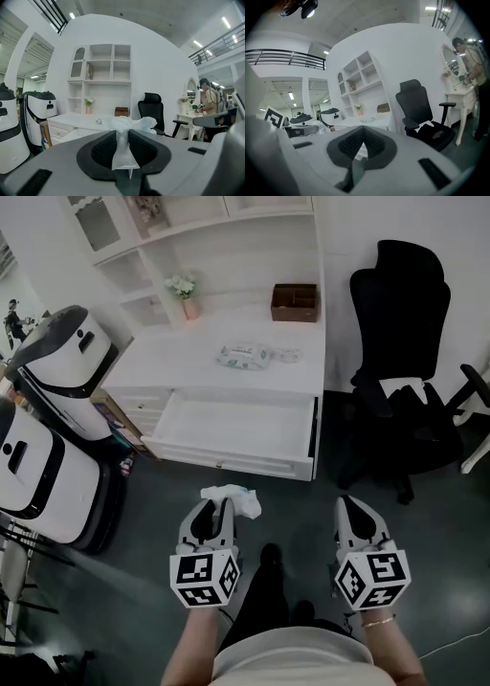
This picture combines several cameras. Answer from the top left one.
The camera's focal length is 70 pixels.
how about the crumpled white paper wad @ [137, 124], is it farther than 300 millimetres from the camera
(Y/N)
N
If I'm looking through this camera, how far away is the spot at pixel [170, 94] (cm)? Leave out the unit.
117.3
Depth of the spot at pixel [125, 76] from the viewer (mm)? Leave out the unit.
1132
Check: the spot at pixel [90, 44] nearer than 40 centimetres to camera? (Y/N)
N
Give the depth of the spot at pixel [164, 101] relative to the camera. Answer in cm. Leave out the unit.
116.4
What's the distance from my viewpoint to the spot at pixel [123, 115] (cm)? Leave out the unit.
92.9
